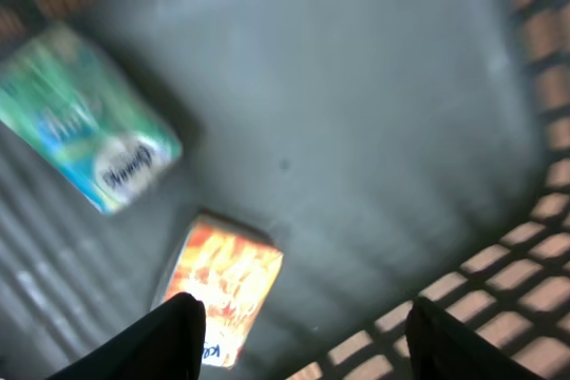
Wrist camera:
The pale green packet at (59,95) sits fourteen centimetres from the gripper's fingertips.
